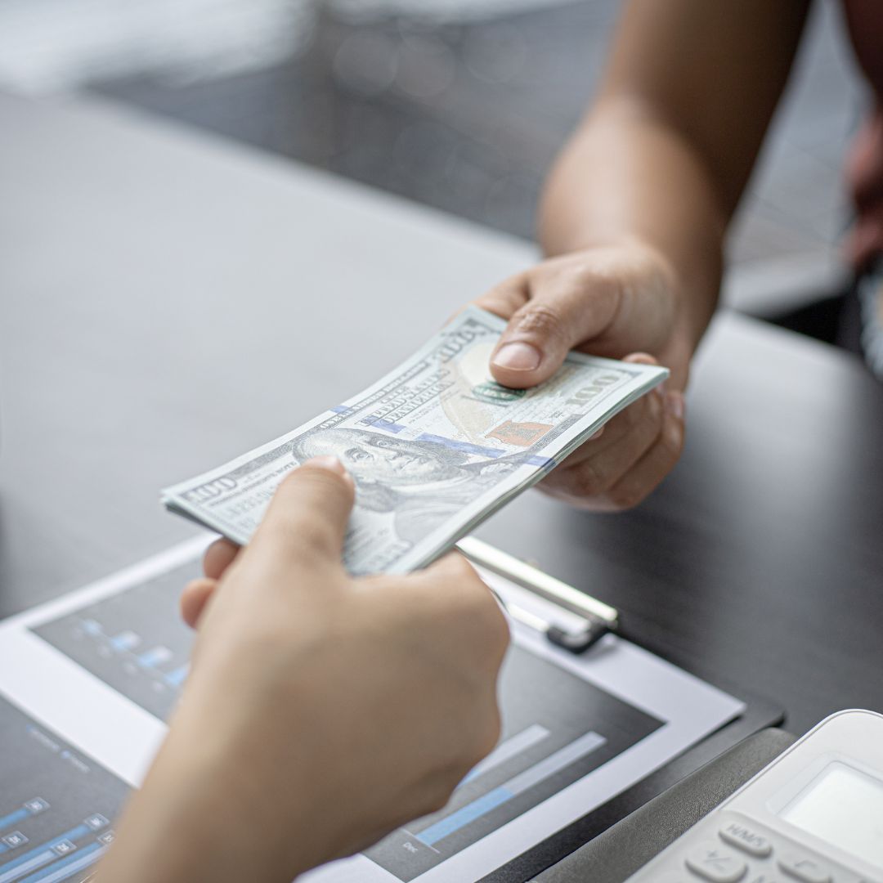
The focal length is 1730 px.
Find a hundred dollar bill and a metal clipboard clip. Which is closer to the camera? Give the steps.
Hundred dollar bill: at (428, 449), depth ~ 49.7 cm
Metal clipboard clip: at (547, 589), depth ~ 55.0 cm
Comparison: 49.7 < 55.0
Closer to the camera: hundred dollar bill
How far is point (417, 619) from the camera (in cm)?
39.2
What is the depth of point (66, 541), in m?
0.57
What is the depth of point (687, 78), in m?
0.80
